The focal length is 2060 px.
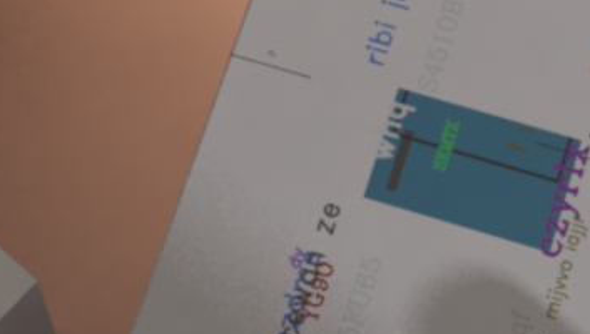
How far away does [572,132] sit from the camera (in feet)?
1.762

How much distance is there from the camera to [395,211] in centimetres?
52.9

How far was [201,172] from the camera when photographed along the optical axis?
53.2cm

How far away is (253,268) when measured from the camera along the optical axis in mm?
523

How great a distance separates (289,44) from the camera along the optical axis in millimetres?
546

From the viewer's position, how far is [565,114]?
21.21 inches

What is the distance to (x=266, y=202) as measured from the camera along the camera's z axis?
529 millimetres
